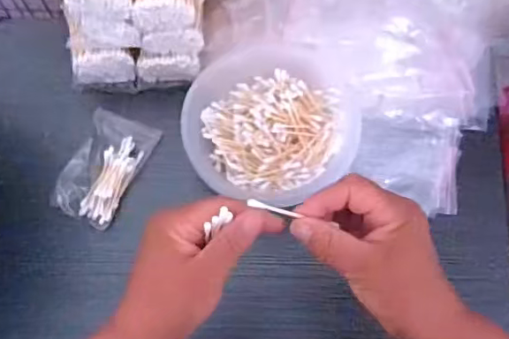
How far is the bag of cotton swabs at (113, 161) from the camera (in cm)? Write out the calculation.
Endpoints: (131, 119), (75, 218)
True size: about 11.9 cm
Size in the image = sqrt((131 - 75)^2 + (218 - 119)^2) = 114 px
Focal length: about 550 px
Depth = focal length * true size / size in the image = 550 * 11.9 / 114 = 57.4 cm
